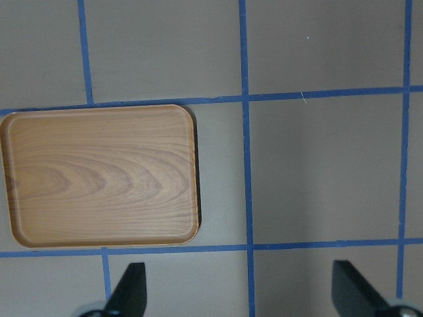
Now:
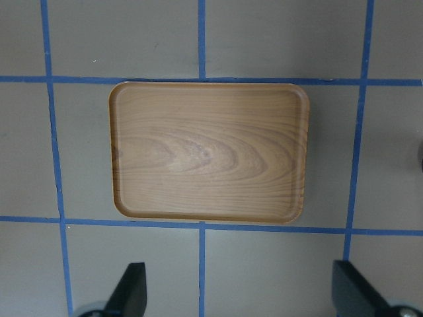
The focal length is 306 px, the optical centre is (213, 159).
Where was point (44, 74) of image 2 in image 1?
out of view
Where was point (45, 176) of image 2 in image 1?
out of view
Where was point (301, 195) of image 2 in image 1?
[196, 213]
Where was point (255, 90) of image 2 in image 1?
[141, 112]
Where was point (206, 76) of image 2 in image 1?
[94, 101]
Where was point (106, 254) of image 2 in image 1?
[12, 286]
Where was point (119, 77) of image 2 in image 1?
[9, 108]
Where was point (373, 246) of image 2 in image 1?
[277, 261]
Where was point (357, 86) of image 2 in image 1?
[240, 103]
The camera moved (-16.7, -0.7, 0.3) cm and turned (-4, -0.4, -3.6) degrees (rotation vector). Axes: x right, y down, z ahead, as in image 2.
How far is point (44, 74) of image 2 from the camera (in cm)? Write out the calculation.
Same point in image 1: out of view, so can't triangulate
Depth ≈ 48.3 cm
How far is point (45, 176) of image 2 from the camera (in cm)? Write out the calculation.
Same point in image 1: out of view, so can't triangulate
Depth ≈ 51.5 cm
